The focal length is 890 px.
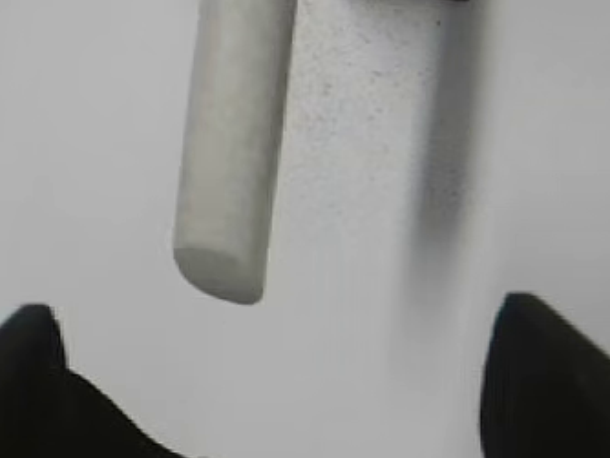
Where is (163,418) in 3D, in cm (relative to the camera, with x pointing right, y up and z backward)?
(-5.5, -7.4, -35.3)

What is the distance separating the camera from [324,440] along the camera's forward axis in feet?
1.12

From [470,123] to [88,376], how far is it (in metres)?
0.18

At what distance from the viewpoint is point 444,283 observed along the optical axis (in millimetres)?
321

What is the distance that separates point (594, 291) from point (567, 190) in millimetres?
36

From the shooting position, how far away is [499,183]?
31.1 cm

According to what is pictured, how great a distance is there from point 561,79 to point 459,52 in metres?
0.04

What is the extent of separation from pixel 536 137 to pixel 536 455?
8.61 inches

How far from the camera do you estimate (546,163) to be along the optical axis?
30.7 centimetres

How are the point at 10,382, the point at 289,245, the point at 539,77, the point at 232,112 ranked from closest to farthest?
the point at 10,382 < the point at 232,112 < the point at 539,77 < the point at 289,245

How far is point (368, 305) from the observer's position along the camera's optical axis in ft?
1.08

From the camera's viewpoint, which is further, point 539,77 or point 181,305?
point 181,305

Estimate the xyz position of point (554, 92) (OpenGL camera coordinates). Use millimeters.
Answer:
(84, 46, -303)

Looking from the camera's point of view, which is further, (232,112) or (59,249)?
(59,249)

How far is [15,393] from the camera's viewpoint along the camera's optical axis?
99mm

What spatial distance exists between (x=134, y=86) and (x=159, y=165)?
0.03 m

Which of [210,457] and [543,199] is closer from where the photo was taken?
[543,199]

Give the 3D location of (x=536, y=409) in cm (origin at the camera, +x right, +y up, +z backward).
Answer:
(2.5, -2.0, -10.1)

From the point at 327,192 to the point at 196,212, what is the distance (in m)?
0.15

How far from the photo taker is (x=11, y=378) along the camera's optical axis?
98 millimetres

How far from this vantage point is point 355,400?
33.5cm

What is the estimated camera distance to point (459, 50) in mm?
308

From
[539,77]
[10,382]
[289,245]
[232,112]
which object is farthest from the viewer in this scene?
[289,245]
